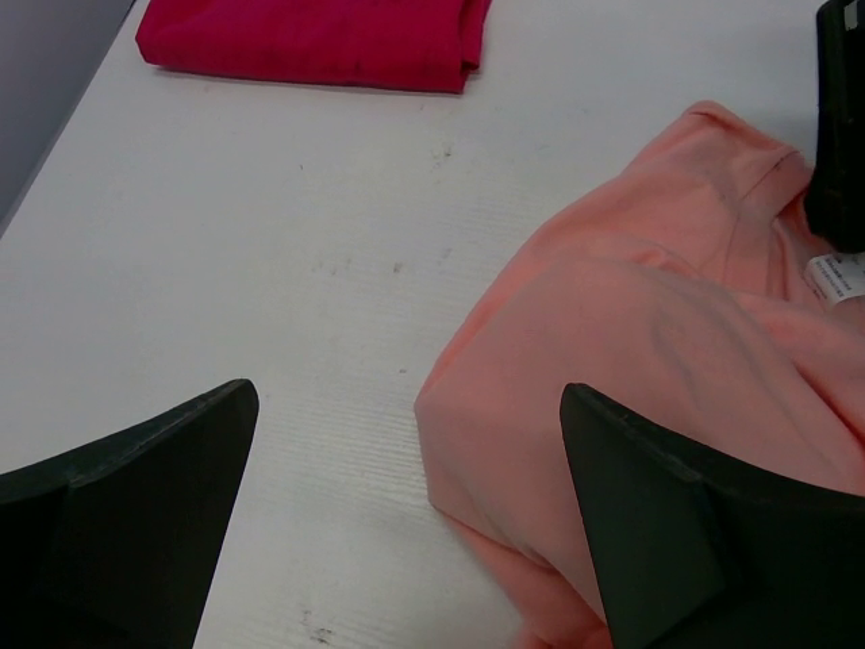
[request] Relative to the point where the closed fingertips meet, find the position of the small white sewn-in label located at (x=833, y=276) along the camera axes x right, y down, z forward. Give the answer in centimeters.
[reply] (19.2, -4.3, 9.1)
